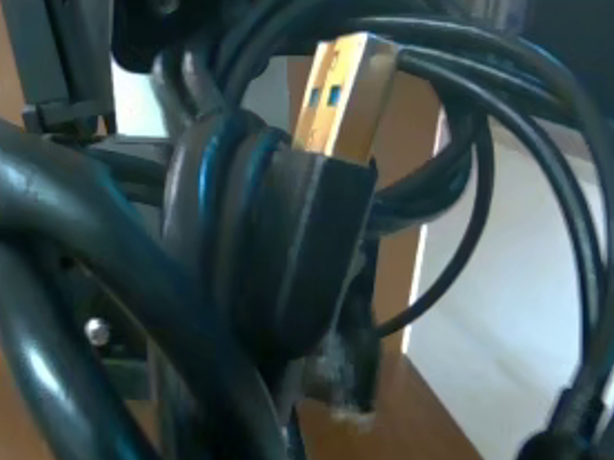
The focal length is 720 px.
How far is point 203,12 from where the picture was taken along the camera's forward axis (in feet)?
0.625

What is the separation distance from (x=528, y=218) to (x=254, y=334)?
0.771m

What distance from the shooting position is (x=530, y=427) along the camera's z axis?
0.792 meters

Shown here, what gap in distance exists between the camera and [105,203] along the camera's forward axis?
0.066m

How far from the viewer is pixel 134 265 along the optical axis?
6.7 centimetres

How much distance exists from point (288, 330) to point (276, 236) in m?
0.011

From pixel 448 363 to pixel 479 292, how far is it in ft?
0.412

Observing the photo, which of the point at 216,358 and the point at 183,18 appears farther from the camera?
the point at 183,18

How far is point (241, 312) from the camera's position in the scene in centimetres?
8.3

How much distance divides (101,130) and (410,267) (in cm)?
84.6

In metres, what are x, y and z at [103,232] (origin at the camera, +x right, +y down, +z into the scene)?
(-0.019, 0.000, 0.066)

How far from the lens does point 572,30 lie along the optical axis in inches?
37.60

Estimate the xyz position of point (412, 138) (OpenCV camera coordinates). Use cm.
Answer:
(14.3, -12.6, 101.1)

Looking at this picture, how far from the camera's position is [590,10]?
3.057ft

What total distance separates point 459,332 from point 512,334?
0.424 feet

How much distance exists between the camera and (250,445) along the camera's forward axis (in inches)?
2.75

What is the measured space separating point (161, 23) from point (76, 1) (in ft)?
0.260

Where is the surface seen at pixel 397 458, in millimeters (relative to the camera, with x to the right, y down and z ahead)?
(104, 269, 860)

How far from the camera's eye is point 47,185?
0.213 ft
